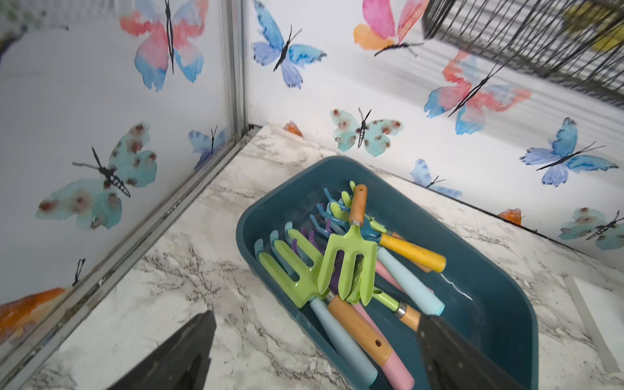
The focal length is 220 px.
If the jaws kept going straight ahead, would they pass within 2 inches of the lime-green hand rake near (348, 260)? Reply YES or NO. NO.
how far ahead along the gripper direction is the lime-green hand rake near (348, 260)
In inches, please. 6.7 inches.
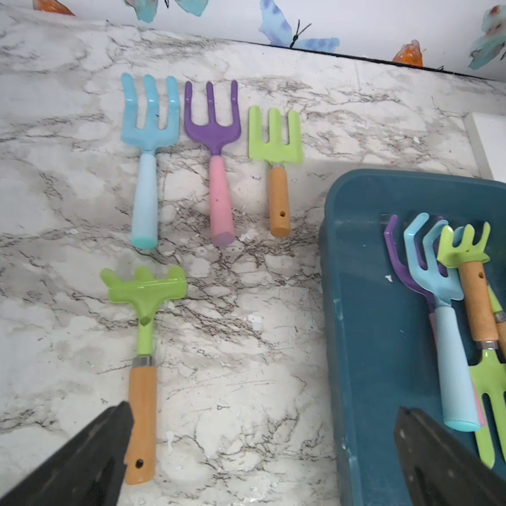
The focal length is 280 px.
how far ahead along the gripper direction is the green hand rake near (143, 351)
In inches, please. 5.1 inches.
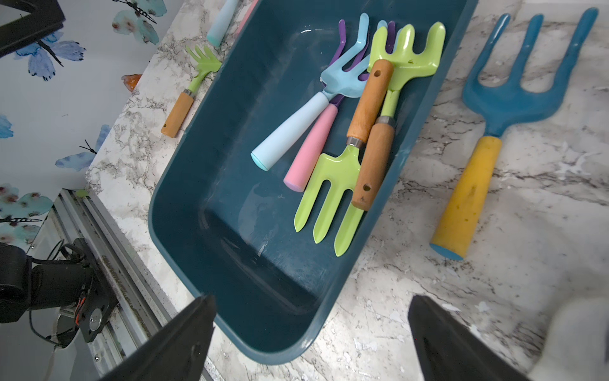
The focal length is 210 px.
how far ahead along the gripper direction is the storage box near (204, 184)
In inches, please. 8.2 inches.
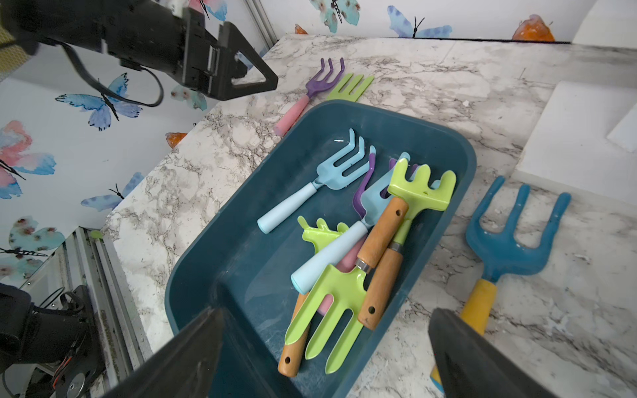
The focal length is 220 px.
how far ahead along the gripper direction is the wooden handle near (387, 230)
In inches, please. 5.6 inches.
